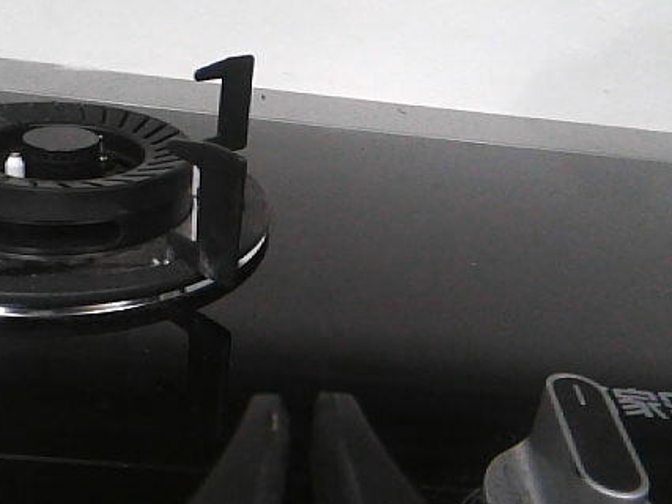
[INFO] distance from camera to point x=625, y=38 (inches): 22.8
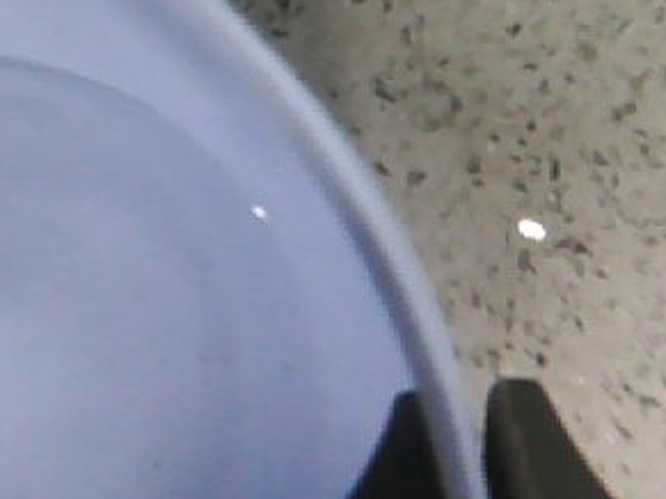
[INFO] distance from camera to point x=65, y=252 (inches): 6.4
